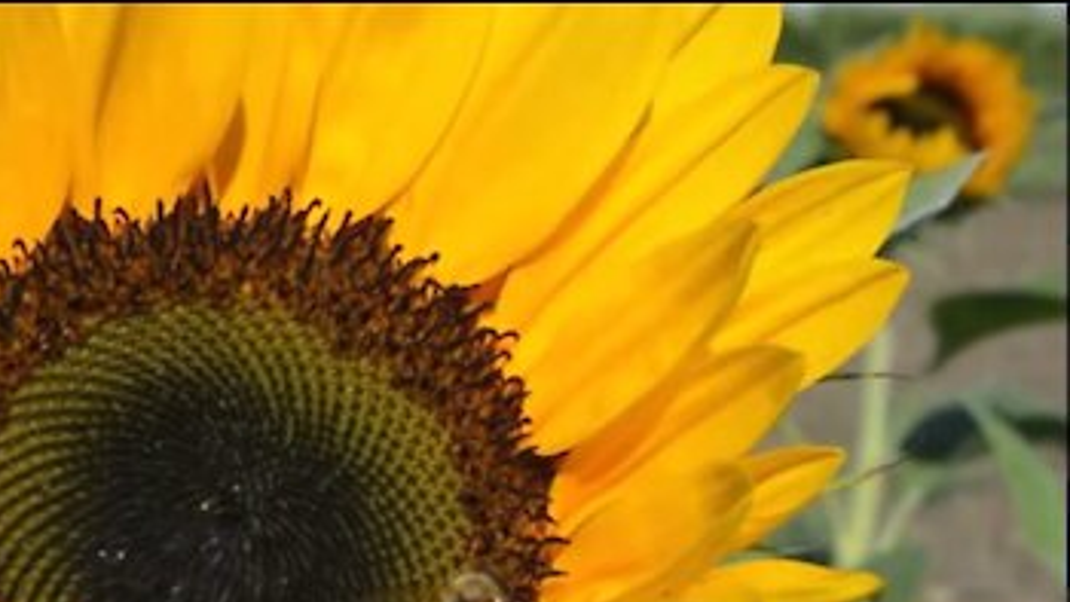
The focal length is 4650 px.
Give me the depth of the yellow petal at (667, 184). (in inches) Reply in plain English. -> The depth of the yellow petal at (667, 184) is 22.9 inches.
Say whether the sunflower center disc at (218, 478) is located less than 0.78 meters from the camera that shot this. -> Yes.
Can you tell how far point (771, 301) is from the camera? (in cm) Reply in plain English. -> The range from the camera to point (771, 301) is 56.9 centimeters.
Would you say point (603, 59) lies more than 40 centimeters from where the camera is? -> Yes.
